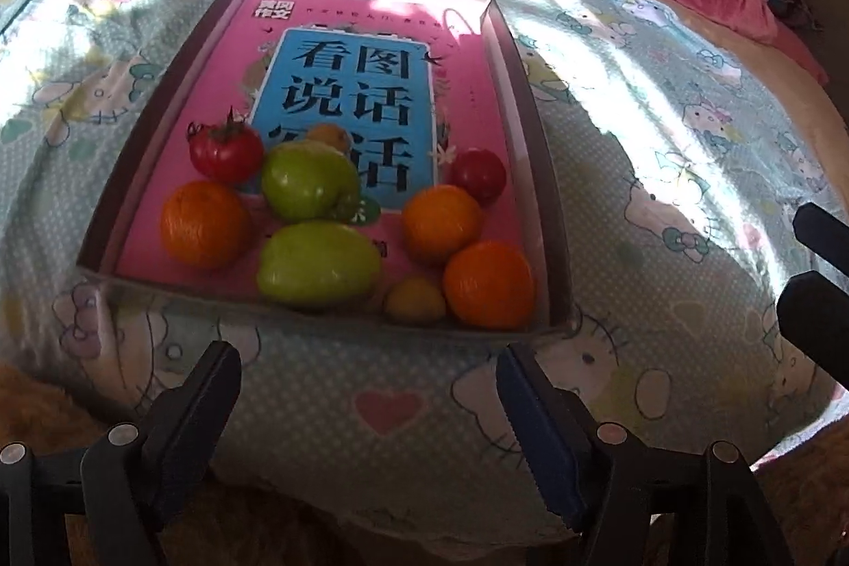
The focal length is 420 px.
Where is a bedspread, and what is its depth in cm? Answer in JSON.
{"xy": [386, 437], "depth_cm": 17.4}
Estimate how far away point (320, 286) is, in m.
0.161
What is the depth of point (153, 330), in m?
0.180
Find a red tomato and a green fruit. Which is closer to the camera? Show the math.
Red tomato: at (477, 171), depth ≈ 21.0 cm
Green fruit: at (318, 264), depth ≈ 16.2 cm
Compare the depths: 16.2 < 21.0
Answer: green fruit
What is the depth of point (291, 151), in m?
0.184
